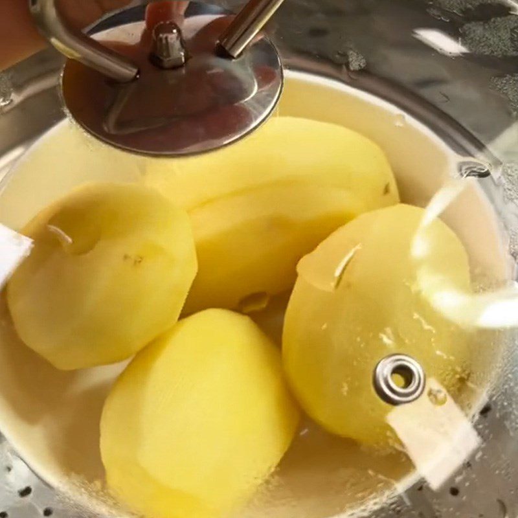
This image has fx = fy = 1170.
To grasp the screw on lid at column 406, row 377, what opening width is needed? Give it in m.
Approximately 0.016 meters.
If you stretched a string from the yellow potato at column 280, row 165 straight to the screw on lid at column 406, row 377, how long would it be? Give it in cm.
It's about 9.0 centimeters.
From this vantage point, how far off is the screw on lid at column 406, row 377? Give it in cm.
I'd say 36.3 centimeters.
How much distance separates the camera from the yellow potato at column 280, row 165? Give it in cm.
About 40.5 centimeters from the camera.
